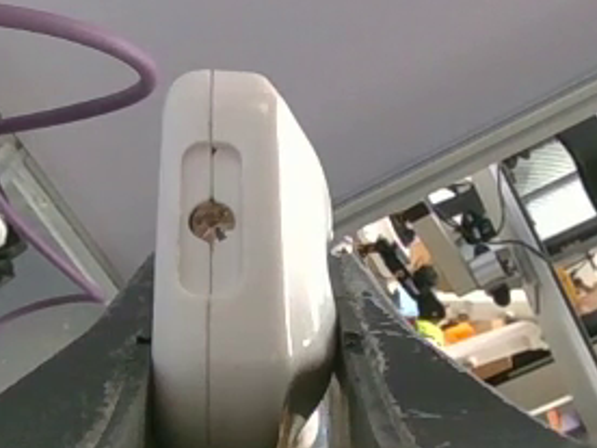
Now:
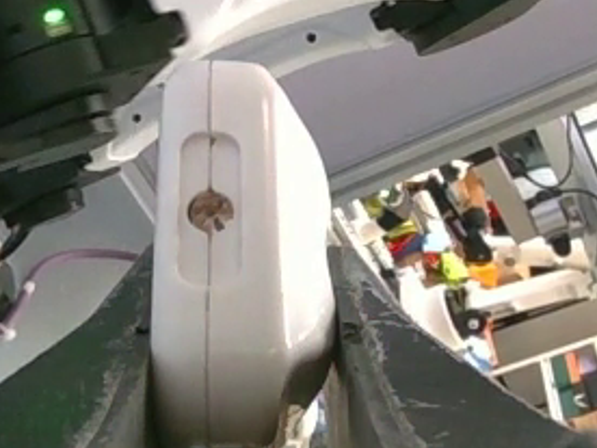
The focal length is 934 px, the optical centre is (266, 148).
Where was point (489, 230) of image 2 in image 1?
[440, 287]
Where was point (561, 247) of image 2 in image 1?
[501, 298]
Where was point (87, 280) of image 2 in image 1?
[31, 352]
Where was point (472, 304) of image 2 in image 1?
hidden
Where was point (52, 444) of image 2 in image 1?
on the gripper
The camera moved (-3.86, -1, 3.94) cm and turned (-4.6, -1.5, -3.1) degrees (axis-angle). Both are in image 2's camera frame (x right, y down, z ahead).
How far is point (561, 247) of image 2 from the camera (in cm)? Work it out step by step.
In image 1: (501, 298)
Lens distortion: small
With the camera's turn undone = (501, 298) rotated by (4.6, 1.5, 3.1) degrees = (518, 236)
Shift in x = 518 - 561 = -43 px
Pixels from centre = 518 - 266 = 252 px
Depth = (focal length * move right - pixels from centre * move ahead) / shift = (934 * (-3.86) - 252 * 3.94) / (-43) = (-3605.24 - 992.88) / (-43) = -4598.12 / (-43) = 106.9 cm
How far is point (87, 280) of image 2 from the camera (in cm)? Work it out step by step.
In image 1: (31, 352)
Lens distortion: small
With the camera's turn undone = (31, 352) rotated by (4.6, 1.5, 3.1) degrees = (51, 262)
Shift in x = 51 - 87 = -36 px
Pixels from centre = 51 - 266 = -215 px
Depth = (focal length * move right - pixels from centre * move ahead) / shift = (934 * (-3.86) - (-215) * 3.94) / (-36) = (-3605.24 - (-847.1)) / (-36) = -2758.14 / (-36) = 76.6 cm
